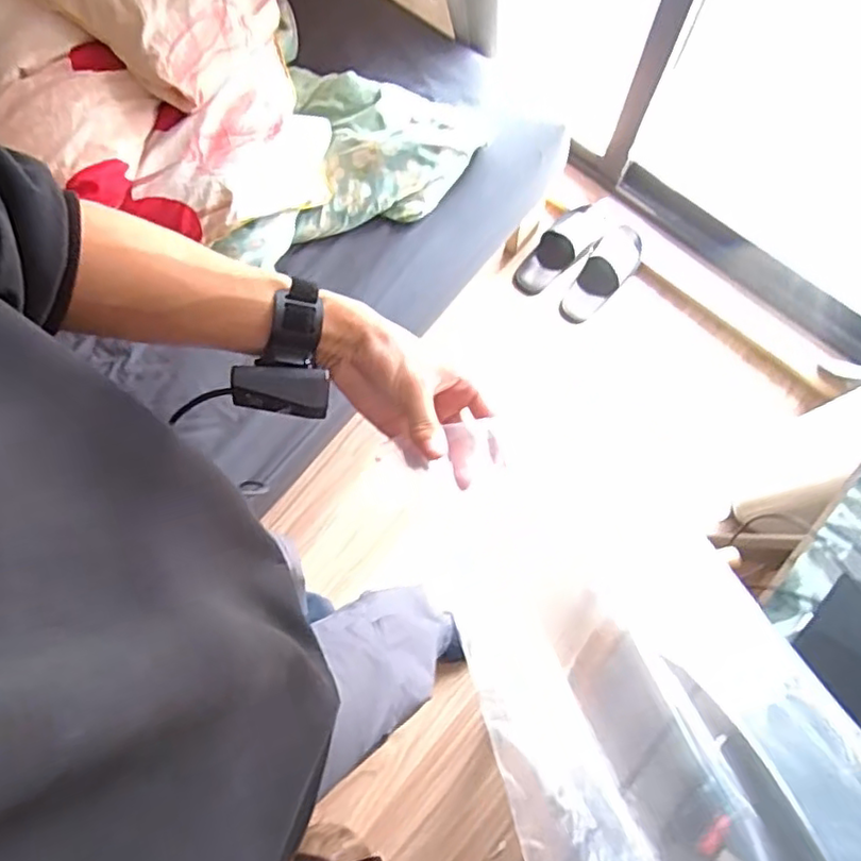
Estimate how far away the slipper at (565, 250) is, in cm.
161.3
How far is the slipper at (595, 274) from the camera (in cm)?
160.3
